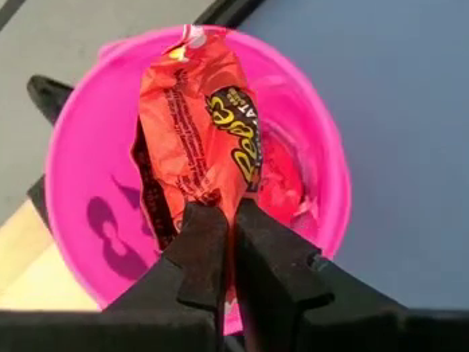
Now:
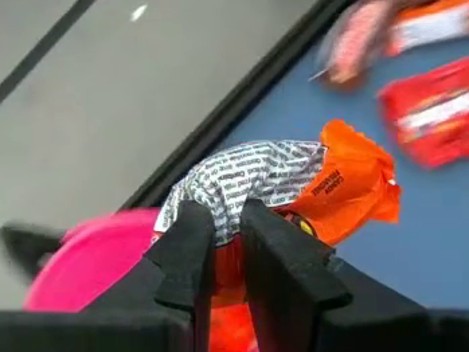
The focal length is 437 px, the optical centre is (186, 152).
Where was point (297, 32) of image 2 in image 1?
out of view
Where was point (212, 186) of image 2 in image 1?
moved
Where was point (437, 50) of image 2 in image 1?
out of view
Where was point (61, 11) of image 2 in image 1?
out of view
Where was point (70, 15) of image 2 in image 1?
out of view
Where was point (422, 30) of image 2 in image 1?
out of view
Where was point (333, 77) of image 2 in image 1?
out of view
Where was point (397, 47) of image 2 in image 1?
out of view
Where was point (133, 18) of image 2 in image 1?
out of view
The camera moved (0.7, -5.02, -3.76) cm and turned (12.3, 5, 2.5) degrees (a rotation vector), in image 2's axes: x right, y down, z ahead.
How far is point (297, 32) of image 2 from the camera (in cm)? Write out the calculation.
In image 1: out of view, so can't triangulate
Depth ≈ 36.6 cm
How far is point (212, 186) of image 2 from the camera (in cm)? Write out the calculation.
In image 1: it moved, so can't triangulate
Depth ≈ 11.0 cm
